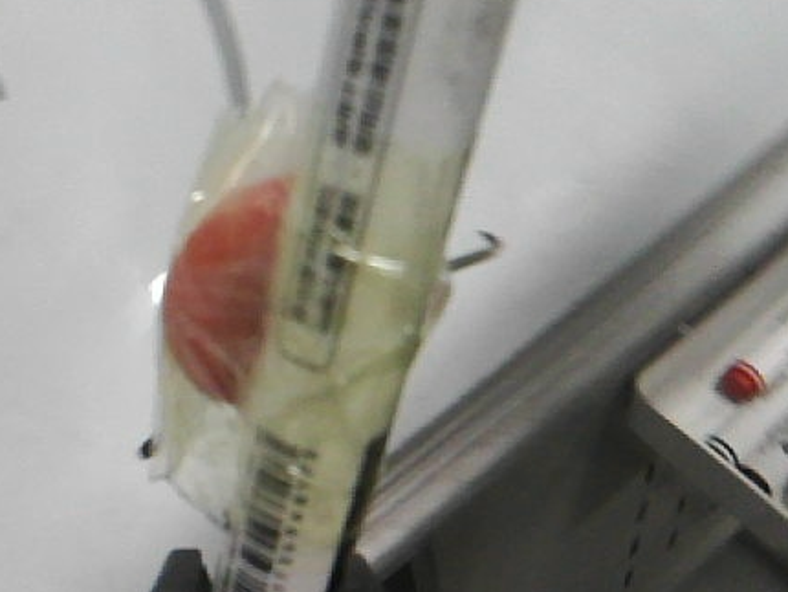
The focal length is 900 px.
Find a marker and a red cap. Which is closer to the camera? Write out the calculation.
Marker: at (420, 30), depth: about 7.5 cm
Red cap: at (741, 383), depth: about 37.9 cm
Comparison: 7.5 < 37.9
Closer to the camera: marker
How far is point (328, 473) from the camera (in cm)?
9.3
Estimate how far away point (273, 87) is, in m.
0.192
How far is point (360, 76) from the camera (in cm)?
7.9
